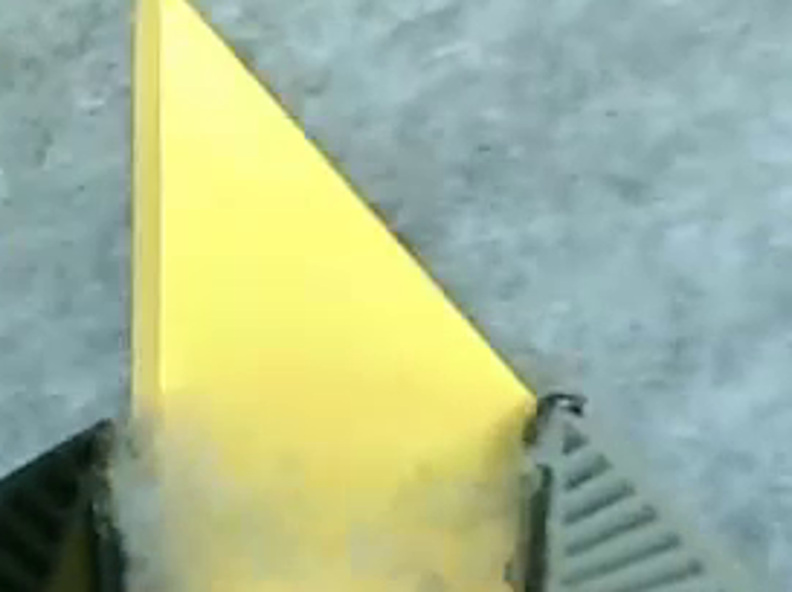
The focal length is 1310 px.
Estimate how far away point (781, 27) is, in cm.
11.0
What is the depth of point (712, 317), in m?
0.119
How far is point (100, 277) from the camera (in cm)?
11.9
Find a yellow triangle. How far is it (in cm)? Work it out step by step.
Location: (317, 523)
Opposite edges: (132, 470), (512, 484)
Size in the image = sqrt((512 - 132)^2 + (484 - 470)^2) = 380 px
Physical size: about 3.3 cm
Distance from the camera = focal length * physical size / size in the image = 1310 * 3.3 / 380 = 11.4 cm
